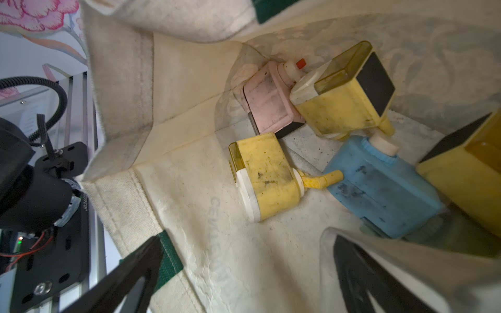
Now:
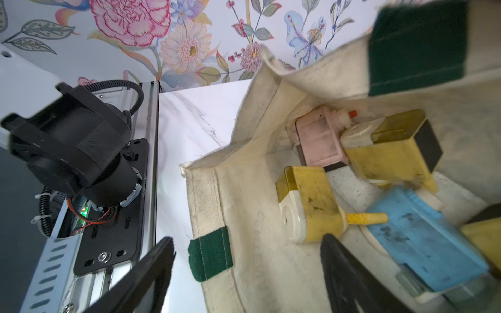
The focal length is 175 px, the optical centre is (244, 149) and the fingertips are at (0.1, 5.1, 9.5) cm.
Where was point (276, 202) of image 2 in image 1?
[233, 182]
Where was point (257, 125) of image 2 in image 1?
[153, 104]
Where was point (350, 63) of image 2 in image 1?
out of view
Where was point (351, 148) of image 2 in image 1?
[299, 104]
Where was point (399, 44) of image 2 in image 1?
out of view
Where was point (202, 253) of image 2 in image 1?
[138, 268]
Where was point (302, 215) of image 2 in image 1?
[252, 195]
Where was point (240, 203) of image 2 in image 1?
[184, 197]
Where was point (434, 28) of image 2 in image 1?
out of view
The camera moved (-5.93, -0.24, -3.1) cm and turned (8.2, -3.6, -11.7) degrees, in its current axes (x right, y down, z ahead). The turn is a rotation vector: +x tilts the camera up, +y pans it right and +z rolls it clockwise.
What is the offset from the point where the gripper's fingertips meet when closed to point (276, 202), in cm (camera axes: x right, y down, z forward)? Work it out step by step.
In image 1: (233, 182)
Lens distortion: small
Without the rotation = (233, 182) rotated by (-8.2, 3.6, 11.7) degrees = (234, 207)
Shift in x = 234 − 276 = -42 px
Pixels from centre = 234 − 244 = -10 px
Depth = (focal length × move right − pixels from centre × move ahead) ÷ shift = (175 × (-5.93) − (-10) × (-3.1)) ÷ (-42) = (-1037.75 − 31) ÷ (-42) = -1068.75 ÷ (-42) = 25.4 cm
Right of the camera ≈ 4.6 cm
Down from the camera ≈ 7.1 cm
Offset = (right, down, depth) − fingertips = (4.6, 7.1, 25.4) − (0.1, 5.1, 9.5) = (4.5, 2.0, 15.9) cm
Is that point where the fingertips would close? no
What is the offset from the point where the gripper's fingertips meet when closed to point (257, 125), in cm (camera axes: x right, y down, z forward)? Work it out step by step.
In image 1: (153, 104)
Lens distortion: small
Without the rotation = (153, 104) rotated by (-8.2, 3.6, 11.7) degrees = (177, 115)
Shift in x = 177 − 257 = -80 px
Pixels from centre = 177 − 244 = -67 px
Depth = (focal length × move right − pixels from centre × move ahead) ÷ shift = (175 × (-5.93) − (-67) × (-3.1)) ÷ (-80) = (-1037.75 − 207.7) ÷ (-80) = -1245.45 ÷ (-80) = 15.6 cm
Right of the camera = (x − centre x) × depth ÷ focal length = (257 − 244) × 15.6 ÷ 175 = 1.2 cm
Down from the camera = (y − centre y) × depth ÷ focal length = (125 − 149) × 15.6 ÷ 175 = -2.1 cm
Offset = (right, down, depth) − fingertips = (1.2, -2.1, 15.6) − (0.1, 5.1, 9.5) = (1.1, -7.2, 6.1) cm
Is that point where the fingertips would close? no
